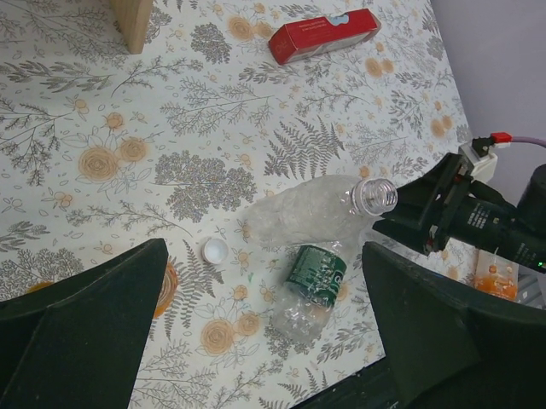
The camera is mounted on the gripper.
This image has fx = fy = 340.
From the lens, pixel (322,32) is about 0.49 metres away.
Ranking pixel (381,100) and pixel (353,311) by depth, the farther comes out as pixel (381,100).
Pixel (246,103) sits 0.47 metres from the camera.
